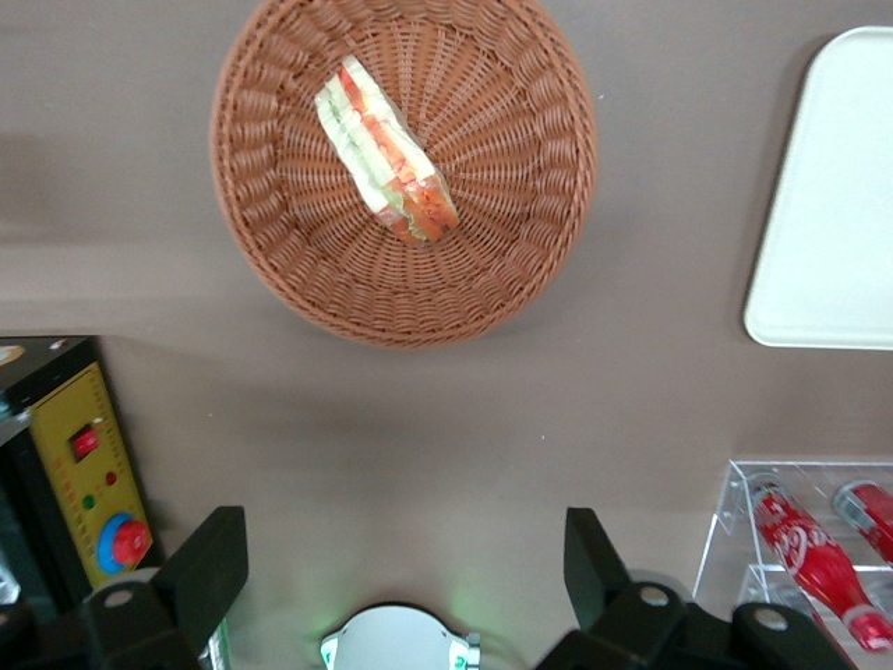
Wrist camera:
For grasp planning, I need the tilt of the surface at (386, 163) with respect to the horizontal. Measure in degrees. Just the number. 42
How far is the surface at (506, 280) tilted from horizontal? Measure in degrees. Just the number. 61
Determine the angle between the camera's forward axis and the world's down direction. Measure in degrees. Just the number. 22
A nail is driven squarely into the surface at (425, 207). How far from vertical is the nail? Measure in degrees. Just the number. 54
